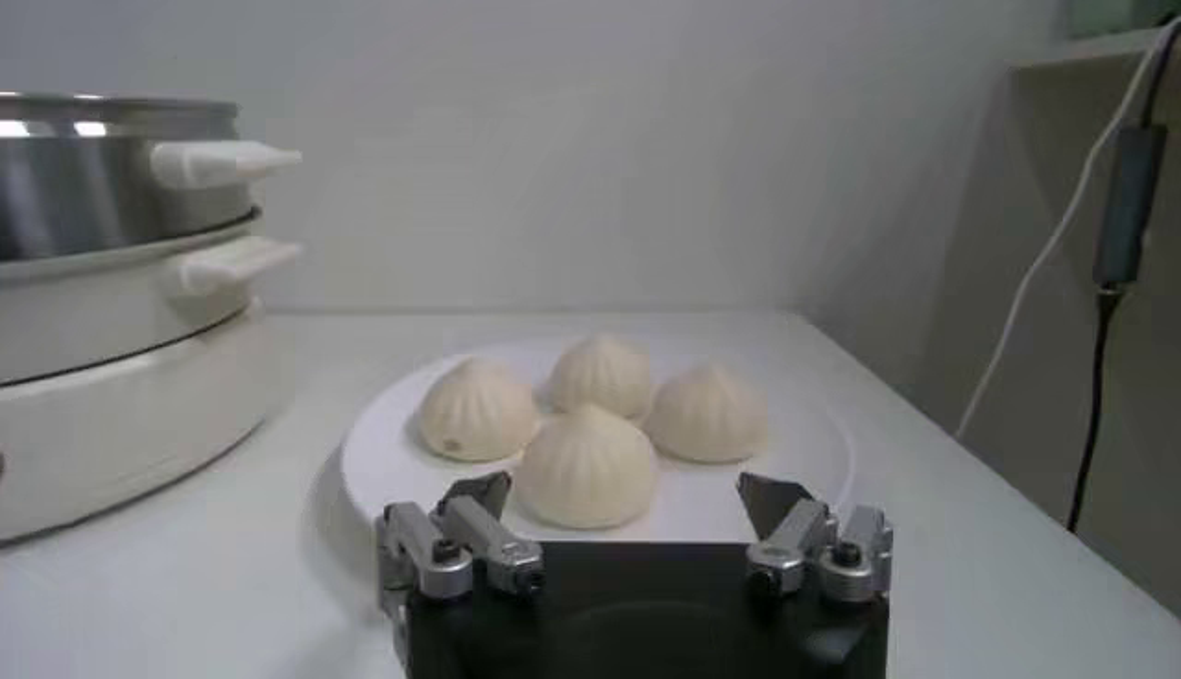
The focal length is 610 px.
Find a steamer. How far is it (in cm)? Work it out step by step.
Pixel: (119, 296)
Edges: (150, 98), (150, 489)
Size in the image = 489 − 98 = 391 px
Actual size ≈ 21.3 cm
Distance = focal length × actual size / size in the image = 610 × 21.3 / 391 = 33.2 cm
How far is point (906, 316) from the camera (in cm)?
70.3
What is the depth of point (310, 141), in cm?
60.4
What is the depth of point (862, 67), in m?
0.599
